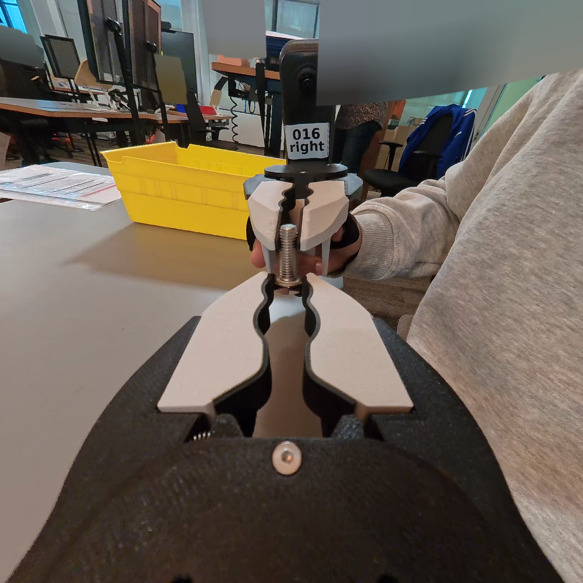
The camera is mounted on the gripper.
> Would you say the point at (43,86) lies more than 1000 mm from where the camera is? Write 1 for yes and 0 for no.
1
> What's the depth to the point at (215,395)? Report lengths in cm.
6.6
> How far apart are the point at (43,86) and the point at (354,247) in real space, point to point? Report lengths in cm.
449.2
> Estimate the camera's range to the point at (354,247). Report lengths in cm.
27.0
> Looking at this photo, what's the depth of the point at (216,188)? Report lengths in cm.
35.1
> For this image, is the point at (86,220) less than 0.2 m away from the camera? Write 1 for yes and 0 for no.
0
